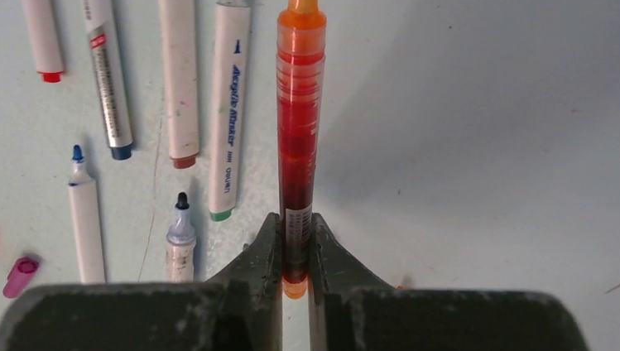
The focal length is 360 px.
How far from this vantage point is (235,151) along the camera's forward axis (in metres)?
0.151

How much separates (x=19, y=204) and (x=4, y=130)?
4.9 cm

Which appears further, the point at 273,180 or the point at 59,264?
the point at 59,264

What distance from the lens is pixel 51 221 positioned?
205mm

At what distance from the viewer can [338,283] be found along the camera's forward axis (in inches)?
3.10

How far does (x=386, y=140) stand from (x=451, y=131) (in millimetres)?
23

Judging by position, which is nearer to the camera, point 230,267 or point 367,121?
point 230,267

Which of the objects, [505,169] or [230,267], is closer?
[230,267]

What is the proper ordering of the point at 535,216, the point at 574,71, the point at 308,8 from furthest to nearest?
the point at 535,216 > the point at 574,71 > the point at 308,8

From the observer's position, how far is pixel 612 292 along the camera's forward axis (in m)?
0.149

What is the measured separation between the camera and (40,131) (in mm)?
175

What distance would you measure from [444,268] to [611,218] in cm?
6.4

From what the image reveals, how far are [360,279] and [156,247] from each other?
0.151m

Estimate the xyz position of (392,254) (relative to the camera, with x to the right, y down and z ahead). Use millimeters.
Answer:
(37, 36, 163)

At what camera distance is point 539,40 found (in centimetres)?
11.4

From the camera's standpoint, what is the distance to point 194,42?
0.135 meters

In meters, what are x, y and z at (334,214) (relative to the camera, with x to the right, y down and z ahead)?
(0.011, 0.018, 0.160)

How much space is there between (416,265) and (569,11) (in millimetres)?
109

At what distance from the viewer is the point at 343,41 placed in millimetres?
126

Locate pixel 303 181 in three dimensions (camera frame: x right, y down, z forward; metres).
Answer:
(-0.002, 0.002, 0.095)

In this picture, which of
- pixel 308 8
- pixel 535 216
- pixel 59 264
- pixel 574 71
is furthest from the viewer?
pixel 59 264

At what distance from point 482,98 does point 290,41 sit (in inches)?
3.31

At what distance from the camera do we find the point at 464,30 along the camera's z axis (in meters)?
0.117
